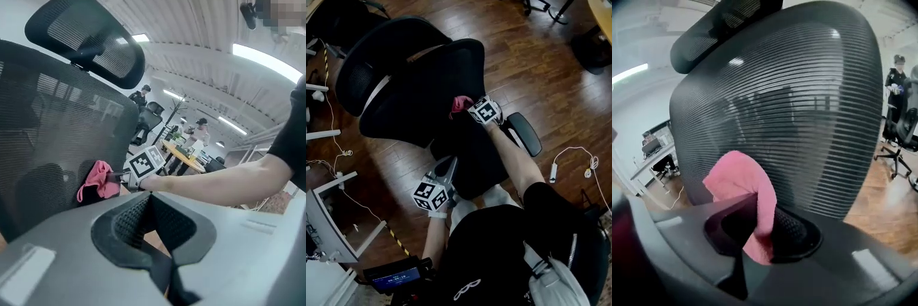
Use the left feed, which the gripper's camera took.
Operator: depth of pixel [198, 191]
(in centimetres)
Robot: Around 24.1 cm.
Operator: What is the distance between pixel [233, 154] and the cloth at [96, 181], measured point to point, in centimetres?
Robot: Around 572.0 cm.
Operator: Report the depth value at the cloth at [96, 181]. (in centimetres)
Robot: Around 29.3 cm.
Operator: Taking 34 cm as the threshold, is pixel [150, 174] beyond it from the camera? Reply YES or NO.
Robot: NO.
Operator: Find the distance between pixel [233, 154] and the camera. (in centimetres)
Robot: Around 428.2 cm.
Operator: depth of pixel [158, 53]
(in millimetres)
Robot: Around 2115 mm.
